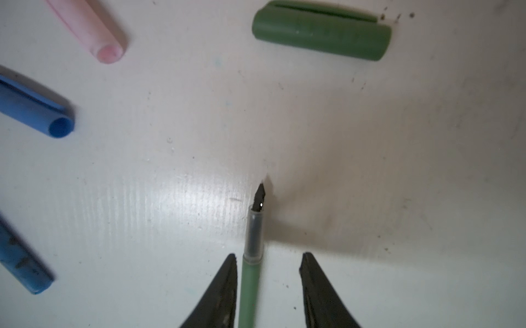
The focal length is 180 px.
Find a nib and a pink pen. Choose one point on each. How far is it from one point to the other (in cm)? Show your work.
Nib: at (260, 194), depth ≈ 10.5 cm
Pink pen: at (75, 12), depth ≈ 8.9 cm
Difference in the image plane ≈ 12.3 cm
Depth difference = 10.5 - 8.9 = 1.6 cm
Distance = √(difference in the image plane² + depth difference²) = √(12.3² + 1.6²) = 12.4 cm
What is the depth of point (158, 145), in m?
0.10
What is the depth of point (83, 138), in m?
0.11
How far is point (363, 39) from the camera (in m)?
0.08
